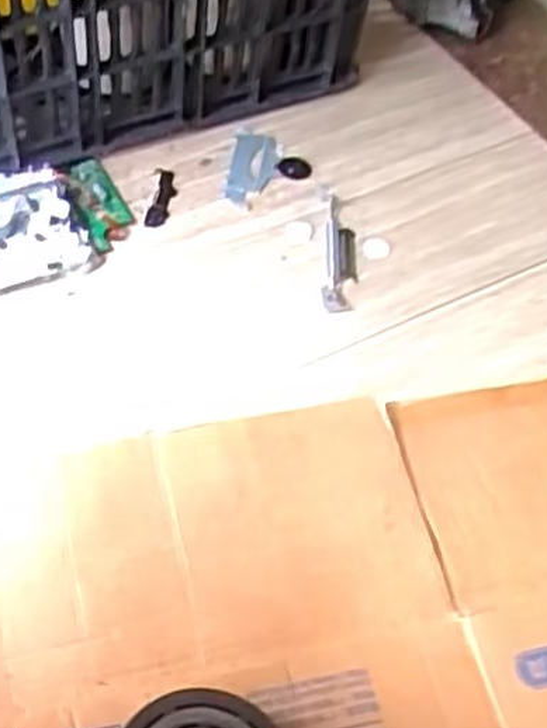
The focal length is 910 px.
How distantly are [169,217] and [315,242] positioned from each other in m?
0.124

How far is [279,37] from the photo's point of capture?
0.837 m

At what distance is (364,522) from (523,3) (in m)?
0.677

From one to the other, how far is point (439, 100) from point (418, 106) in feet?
0.071

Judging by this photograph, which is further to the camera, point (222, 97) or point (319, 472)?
point (222, 97)

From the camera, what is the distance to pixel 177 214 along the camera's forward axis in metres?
0.792

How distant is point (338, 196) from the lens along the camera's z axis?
0.823 metres

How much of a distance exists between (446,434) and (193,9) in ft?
1.300

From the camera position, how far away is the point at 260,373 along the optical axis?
69.8cm

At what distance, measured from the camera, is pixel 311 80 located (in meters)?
0.884

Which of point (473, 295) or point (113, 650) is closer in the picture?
point (113, 650)

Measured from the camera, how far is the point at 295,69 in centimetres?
86.9

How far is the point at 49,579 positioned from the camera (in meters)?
0.550

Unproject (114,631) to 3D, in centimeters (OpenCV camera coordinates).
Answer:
(-9.8, 16.5, 54.3)

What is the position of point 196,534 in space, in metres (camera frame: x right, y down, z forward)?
(-0.050, 0.110, 0.580)

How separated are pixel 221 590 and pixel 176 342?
22.3 cm

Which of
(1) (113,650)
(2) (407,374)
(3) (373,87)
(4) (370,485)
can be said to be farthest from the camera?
(3) (373,87)

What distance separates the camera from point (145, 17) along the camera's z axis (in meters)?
0.749

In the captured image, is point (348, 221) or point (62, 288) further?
point (348, 221)

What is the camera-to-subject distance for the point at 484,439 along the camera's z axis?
65.4 centimetres

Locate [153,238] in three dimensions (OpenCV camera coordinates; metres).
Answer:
(-0.100, -0.102, 0.772)

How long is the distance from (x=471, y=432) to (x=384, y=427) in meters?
0.069

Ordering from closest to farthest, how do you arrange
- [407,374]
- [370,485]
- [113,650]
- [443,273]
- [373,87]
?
1. [113,650]
2. [370,485]
3. [407,374]
4. [443,273]
5. [373,87]
